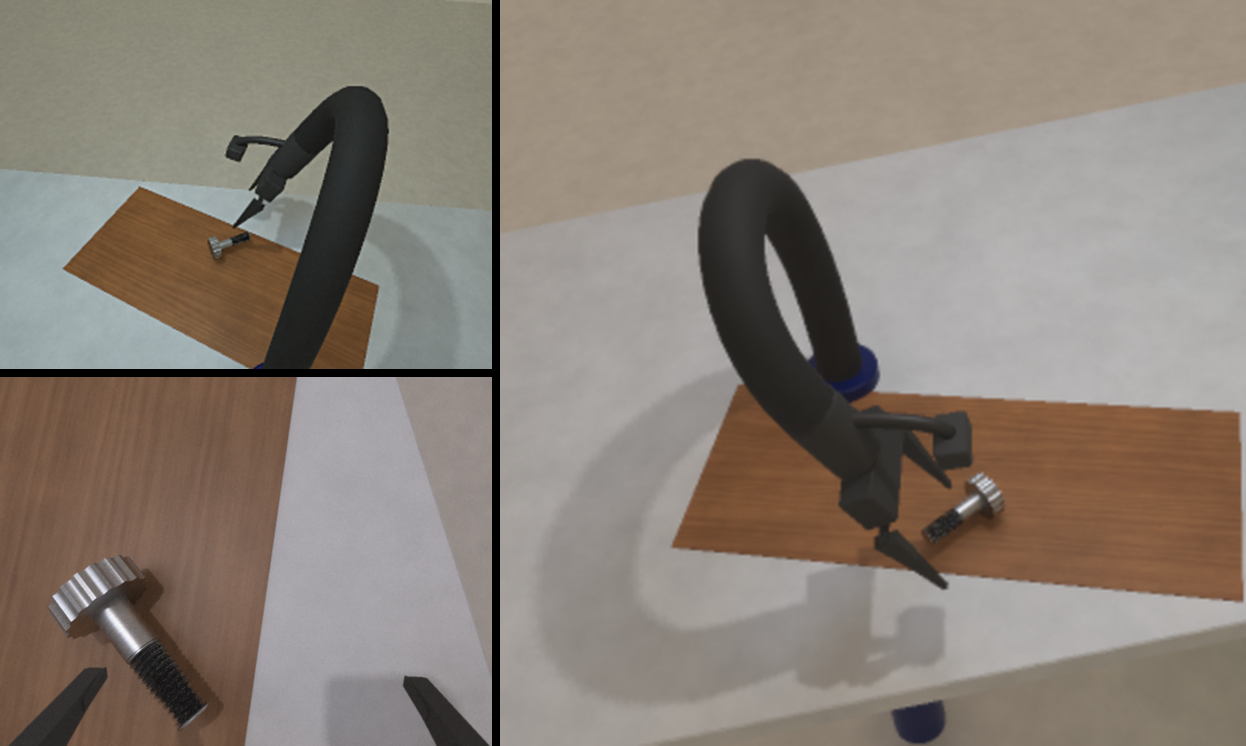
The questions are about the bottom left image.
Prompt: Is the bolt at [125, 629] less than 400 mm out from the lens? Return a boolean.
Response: True

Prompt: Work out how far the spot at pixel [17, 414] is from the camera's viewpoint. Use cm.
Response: 24.1 cm.

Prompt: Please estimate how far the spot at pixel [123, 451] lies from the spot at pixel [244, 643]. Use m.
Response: 0.141 m.

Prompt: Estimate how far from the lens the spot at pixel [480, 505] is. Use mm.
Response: 1009 mm.

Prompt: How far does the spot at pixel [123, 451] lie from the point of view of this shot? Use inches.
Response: 9.0 in.

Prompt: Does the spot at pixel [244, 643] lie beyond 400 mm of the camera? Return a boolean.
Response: False

